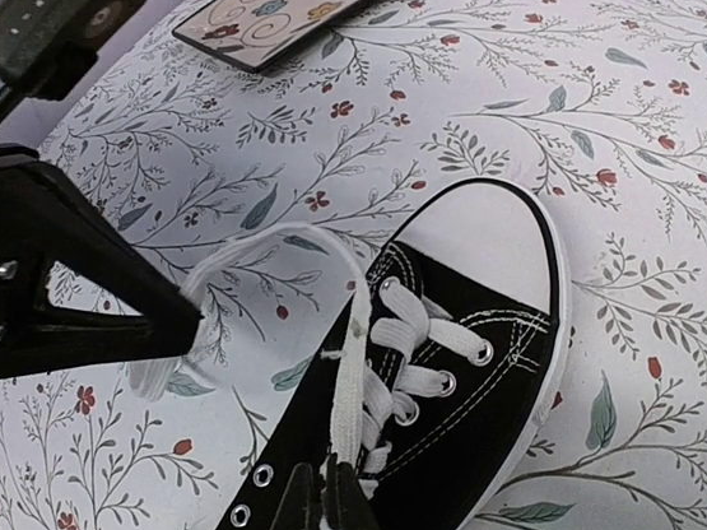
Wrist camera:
The arm's lateral step to align the jaws with the shoe is 3 cm to the right.
The approach depth from the fingertips to the shoe is about 4 cm.
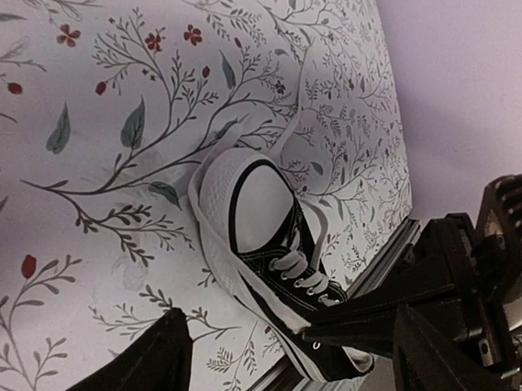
The arm's lateral step to align the jaws with the sneaker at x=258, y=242 is 2 cm to the left.
The approach depth from the fingertips to the sneaker is about 9 cm.
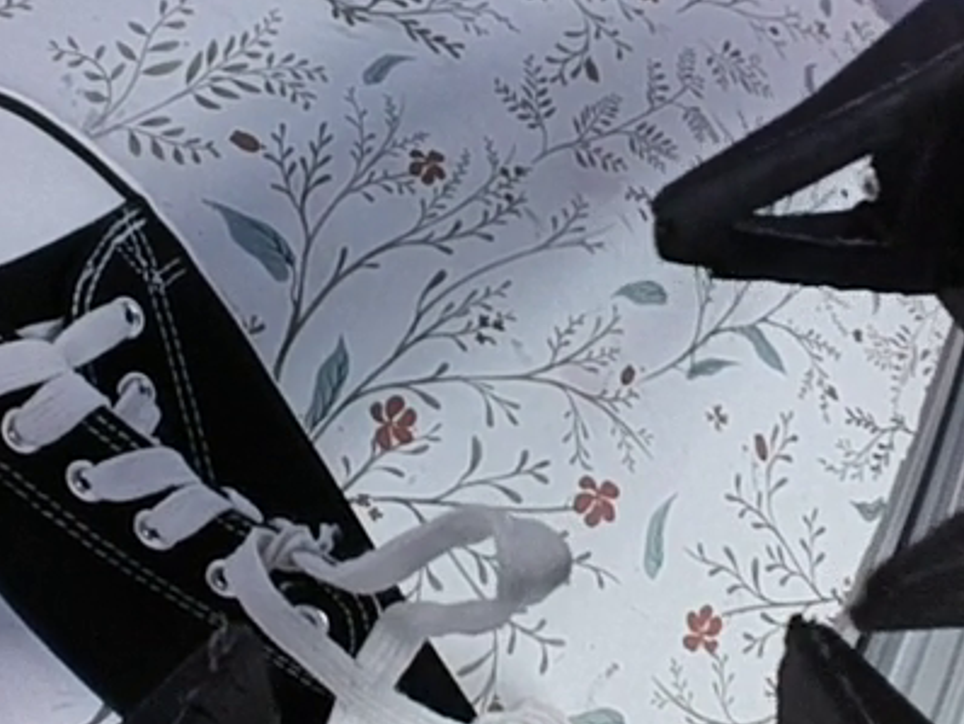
The arm's lateral step to align the jaws with the shoe at x=78, y=408 is 9 cm to the left.
The approach depth from the fingertips to the shoe at x=78, y=408 is about 5 cm.
